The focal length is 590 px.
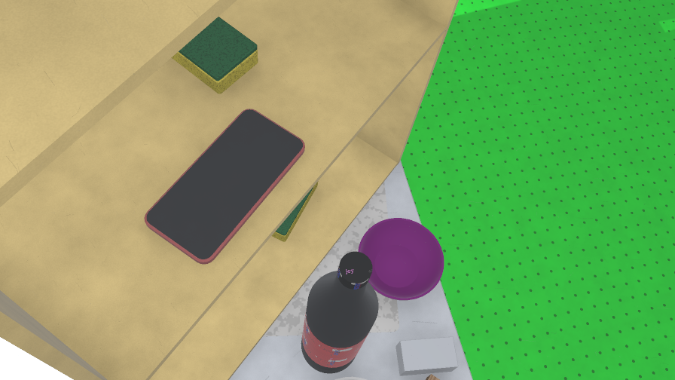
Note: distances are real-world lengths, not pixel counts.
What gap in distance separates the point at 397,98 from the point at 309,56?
0.216 metres

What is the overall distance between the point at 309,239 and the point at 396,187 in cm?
16.3

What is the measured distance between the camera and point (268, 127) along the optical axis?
1.862 ft

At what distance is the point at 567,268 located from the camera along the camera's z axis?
61.95 inches

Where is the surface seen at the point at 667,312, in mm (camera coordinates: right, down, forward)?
(854, 317, 1541)

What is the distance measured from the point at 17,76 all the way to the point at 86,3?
42mm

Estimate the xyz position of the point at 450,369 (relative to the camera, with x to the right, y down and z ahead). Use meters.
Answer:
(0.149, 0.236, 0.780)

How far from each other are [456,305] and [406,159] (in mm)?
434

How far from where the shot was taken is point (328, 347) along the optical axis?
65.1 centimetres

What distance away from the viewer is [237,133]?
0.562m

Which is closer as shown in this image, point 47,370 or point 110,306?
point 110,306

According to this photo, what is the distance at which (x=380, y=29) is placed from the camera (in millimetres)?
649

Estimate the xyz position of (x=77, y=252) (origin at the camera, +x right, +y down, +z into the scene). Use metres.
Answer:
(-0.220, 0.053, 0.503)

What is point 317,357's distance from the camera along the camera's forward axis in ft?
2.350

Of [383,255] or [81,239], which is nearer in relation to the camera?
[81,239]

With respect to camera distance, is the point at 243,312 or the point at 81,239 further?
the point at 243,312

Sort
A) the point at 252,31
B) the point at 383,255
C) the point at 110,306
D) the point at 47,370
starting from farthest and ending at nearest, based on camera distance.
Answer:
the point at 383,255, the point at 47,370, the point at 252,31, the point at 110,306

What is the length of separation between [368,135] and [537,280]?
0.852 meters

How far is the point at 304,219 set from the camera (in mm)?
867

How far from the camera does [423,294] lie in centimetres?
80.1

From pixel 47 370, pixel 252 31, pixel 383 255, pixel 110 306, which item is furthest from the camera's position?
pixel 383 255

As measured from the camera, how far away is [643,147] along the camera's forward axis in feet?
5.831

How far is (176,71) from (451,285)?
1091 mm
